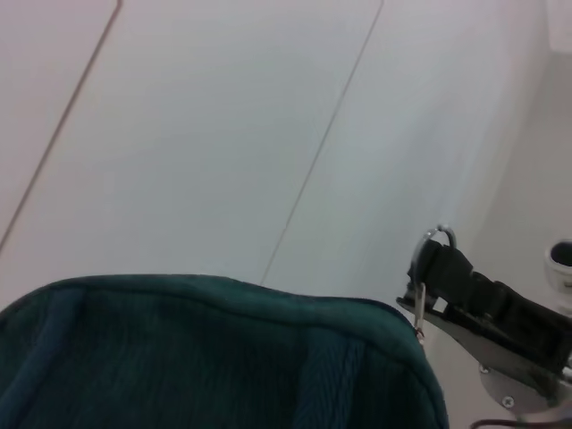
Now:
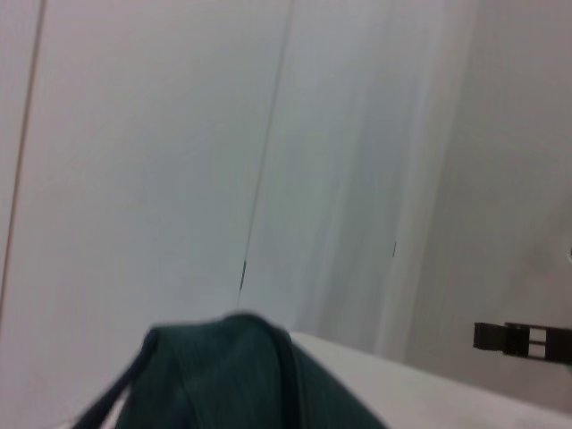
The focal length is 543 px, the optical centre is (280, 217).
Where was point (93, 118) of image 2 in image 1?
[146, 101]
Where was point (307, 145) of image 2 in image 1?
[338, 214]
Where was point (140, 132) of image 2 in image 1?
[186, 134]
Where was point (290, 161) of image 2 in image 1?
[318, 224]
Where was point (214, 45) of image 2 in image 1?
[279, 79]
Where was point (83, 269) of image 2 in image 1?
[87, 254]
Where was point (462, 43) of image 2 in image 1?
[498, 175]
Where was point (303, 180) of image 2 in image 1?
[325, 248]
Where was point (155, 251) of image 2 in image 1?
[164, 265]
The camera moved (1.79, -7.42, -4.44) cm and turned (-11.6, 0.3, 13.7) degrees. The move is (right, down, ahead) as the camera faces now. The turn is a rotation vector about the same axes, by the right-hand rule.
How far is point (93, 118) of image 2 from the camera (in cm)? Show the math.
Match in image 1: (146, 101)
Lens distortion: small
With the camera's turn undone = (146, 101) rotated by (11.6, -0.3, -13.7) degrees = (96, 19)
Parallax in y = 19 - 118 = -99 px
Pixels from centre = 19 - 217 = -198 px
Depth = (focal length * move down - pixels from centre * move ahead) / parallax = (543 * (-7.42) - (-198) * (-4.44)) / (-99) = (-4029.06 - 879.12) / (-99) = -4908.18 / (-99) = 49.6 cm
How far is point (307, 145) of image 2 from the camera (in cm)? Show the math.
Match in image 1: (338, 214)
Lens distortion: small
With the camera's turn undone = (338, 214) rotated by (11.6, -0.3, -13.7) degrees = (321, 90)
Parallax in y = 90 - 145 = -55 px
Pixels from centre = 90 - 217 = -127 px
Depth = (focal length * move down - pixels from centre * move ahead) / parallax = (543 * (-7.42) - (-127) * (-4.44)) / (-55) = (-4029.06 - 563.88) / (-55) = -4592.94 / (-55) = 83.5 cm
